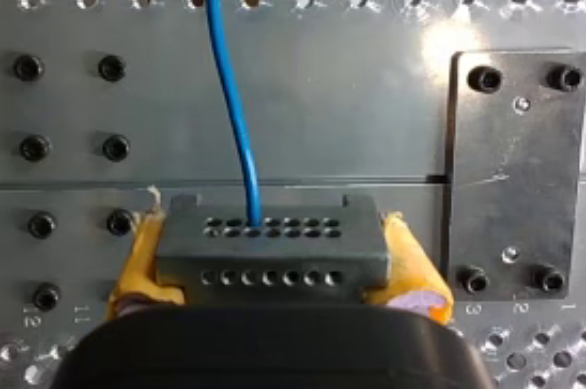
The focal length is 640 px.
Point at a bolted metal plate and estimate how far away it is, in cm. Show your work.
Position in the image: (518, 116)
Edge pixels: (512, 297), (520, 51)
Size in the image = √((520 - 512)² + (297 - 51)²) = 246 px
Actual size ≈ 9.9 cm
Depth = focal length × actual size / size in the image = 640 × 9.9 / 246 = 25.8 cm
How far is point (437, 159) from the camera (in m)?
0.254
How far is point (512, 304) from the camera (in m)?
0.268
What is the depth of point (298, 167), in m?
0.252
